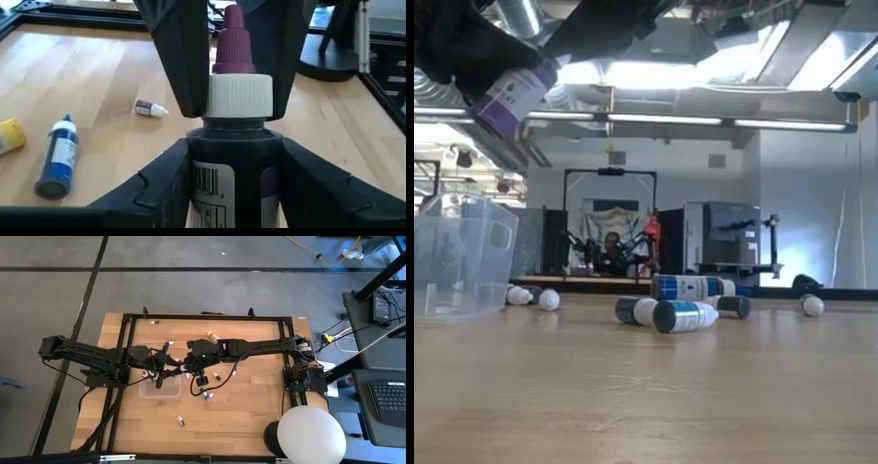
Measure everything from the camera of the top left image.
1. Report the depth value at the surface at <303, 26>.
112 mm
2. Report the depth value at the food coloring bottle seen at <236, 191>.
90 mm
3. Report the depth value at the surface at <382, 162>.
405 mm
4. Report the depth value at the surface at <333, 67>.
552 mm
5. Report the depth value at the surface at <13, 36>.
575 mm
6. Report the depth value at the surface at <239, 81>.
93 mm
